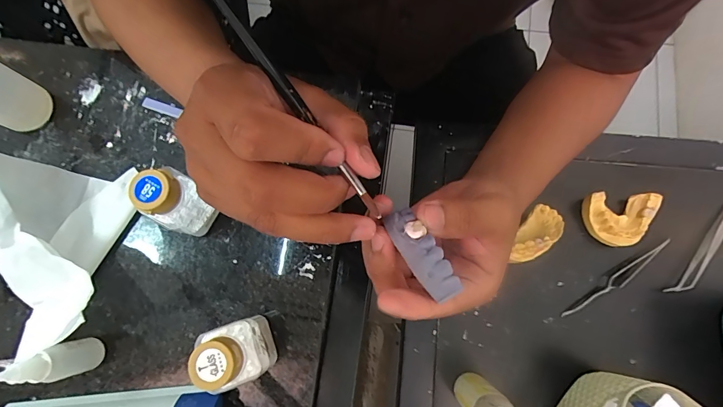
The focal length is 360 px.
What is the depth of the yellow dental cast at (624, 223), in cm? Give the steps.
Endpoints: (581, 208), (660, 207)
Real size ≈ 7.9 cm
Size in pixels = √((660 − 581)² + (208 − 207)²) = 79 px
Depth = focal length × real size ÷ size in pixels = 360 × 7.9 ÷ 79 = 36.0 cm
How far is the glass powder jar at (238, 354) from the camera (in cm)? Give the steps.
Endpoints: (187, 372), (273, 339)
Real size ≈ 6.5 cm
Size in pixels = √((273 − 187)² + (372 − 339)²) = 92 px
Depth = focal length × real size ÷ size in pixels = 360 × 6.5 ÷ 92 = 25.4 cm
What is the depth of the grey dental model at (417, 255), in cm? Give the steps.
Endpoints: (396, 211), (451, 298)
Real size ≈ 5.1 cm
Size in pixels = √((451 − 396)² + (298 − 211)²) = 103 px
Depth = focal length × real size ÷ size in pixels = 360 × 5.1 ÷ 103 = 17.8 cm
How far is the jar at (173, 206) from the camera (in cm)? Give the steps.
Endpoints: (133, 176), (212, 224)
Real size ≈ 7.1 cm
Size in pixels = √((212 − 133)² + (224 − 176)²) = 92 px
Depth = focal length × real size ÷ size in pixels = 360 × 7.1 ÷ 92 = 27.8 cm
